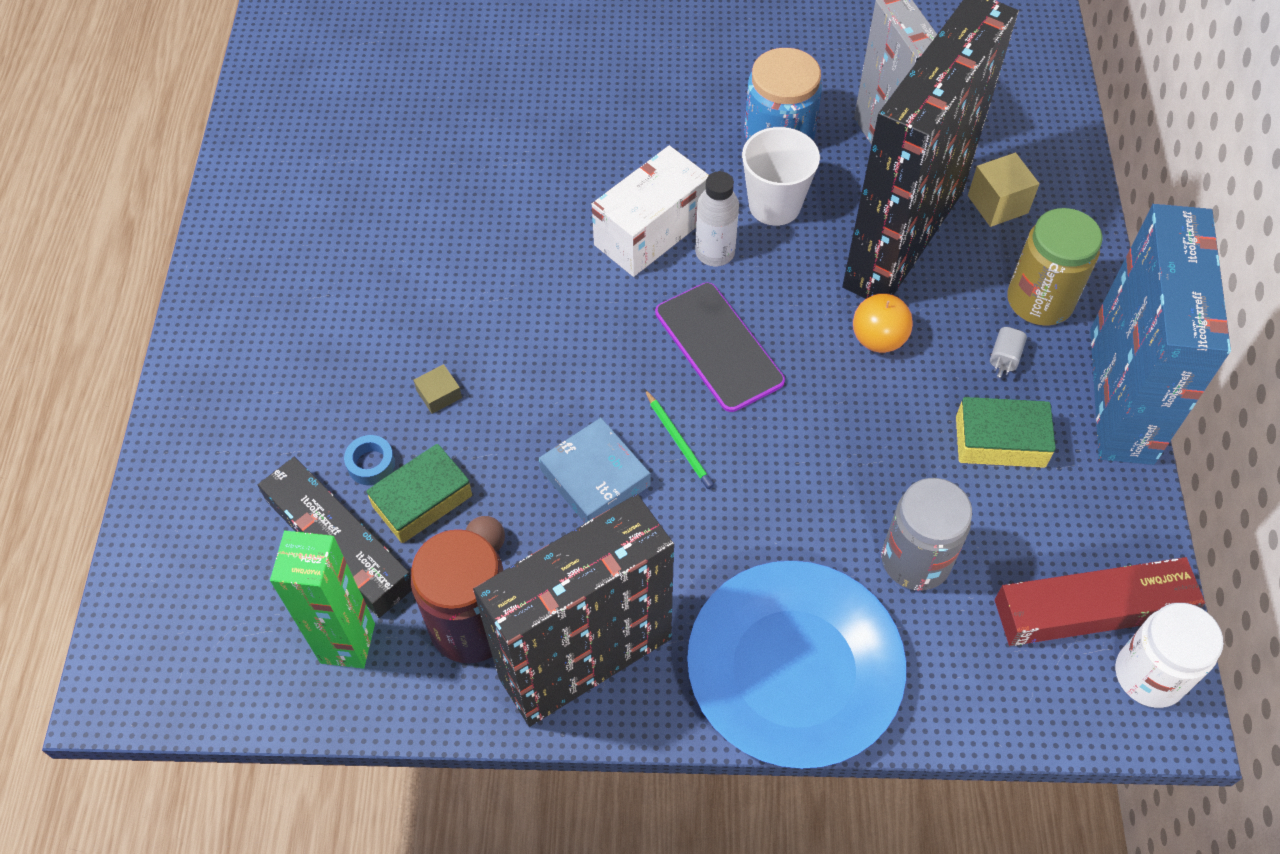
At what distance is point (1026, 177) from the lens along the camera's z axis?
148.9 centimetres

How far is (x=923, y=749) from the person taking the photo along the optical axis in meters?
1.20

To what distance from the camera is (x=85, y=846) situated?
6.318 feet

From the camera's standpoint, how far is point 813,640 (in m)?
1.25

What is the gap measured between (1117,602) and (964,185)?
53.9cm

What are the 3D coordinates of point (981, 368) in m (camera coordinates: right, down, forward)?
(0.369, -0.063, 1.418)

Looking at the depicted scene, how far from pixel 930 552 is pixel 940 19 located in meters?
0.82

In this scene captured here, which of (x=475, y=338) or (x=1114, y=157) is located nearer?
(x=475, y=338)

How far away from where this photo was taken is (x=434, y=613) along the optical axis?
115.4cm

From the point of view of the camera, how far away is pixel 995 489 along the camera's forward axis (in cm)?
134.2

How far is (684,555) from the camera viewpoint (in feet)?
4.29

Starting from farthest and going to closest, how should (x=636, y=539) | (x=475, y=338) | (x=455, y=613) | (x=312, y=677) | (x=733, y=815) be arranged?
(x=733, y=815) → (x=475, y=338) → (x=312, y=677) → (x=455, y=613) → (x=636, y=539)

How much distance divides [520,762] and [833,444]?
45.7cm

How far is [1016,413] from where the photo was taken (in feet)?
4.41

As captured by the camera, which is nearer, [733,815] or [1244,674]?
[1244,674]

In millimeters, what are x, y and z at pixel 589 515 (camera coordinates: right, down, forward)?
(-50, 88, 1302)

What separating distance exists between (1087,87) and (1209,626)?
2.514ft
